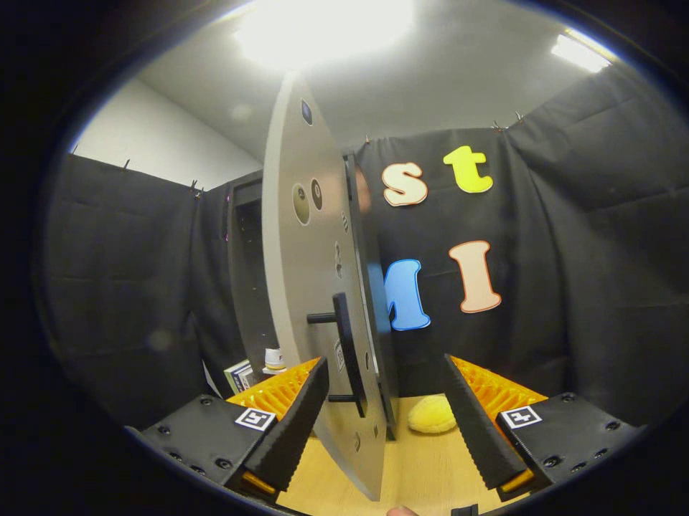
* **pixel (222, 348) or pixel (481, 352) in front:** pixel (481, 352)
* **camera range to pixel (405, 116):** 131 cm
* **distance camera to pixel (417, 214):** 76 cm
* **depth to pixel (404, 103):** 131 cm
